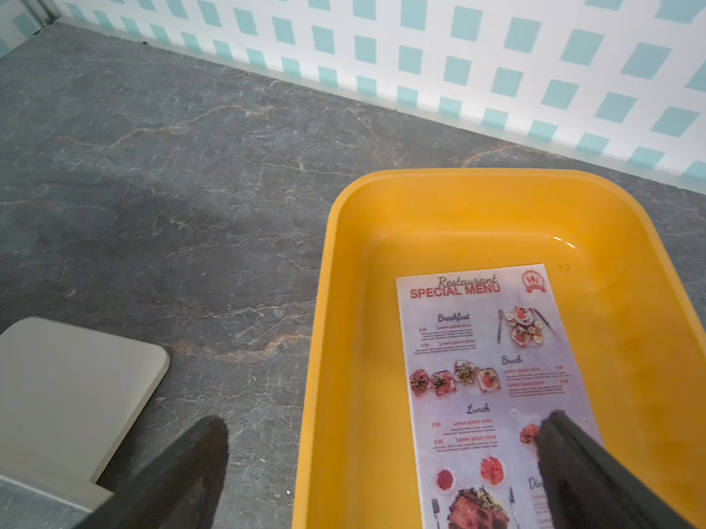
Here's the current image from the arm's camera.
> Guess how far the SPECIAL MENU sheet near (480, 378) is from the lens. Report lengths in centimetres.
26.5 cm
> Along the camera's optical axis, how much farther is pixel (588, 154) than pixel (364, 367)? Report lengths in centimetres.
9.0 cm
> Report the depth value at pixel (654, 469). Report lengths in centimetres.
22.6 cm
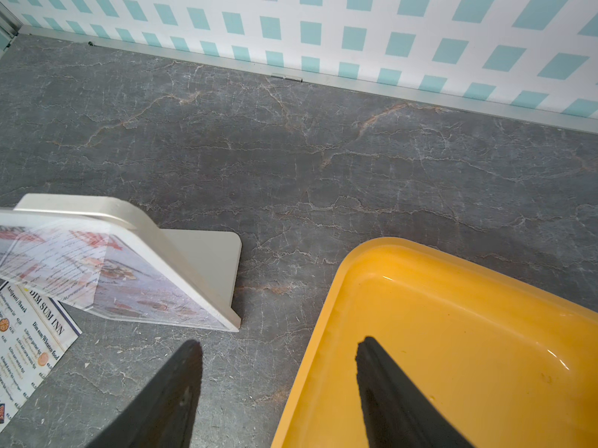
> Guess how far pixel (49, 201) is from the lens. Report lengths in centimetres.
11.1 cm
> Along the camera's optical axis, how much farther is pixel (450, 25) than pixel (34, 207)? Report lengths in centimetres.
20.1 cm
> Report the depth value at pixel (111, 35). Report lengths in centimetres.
45.2 cm
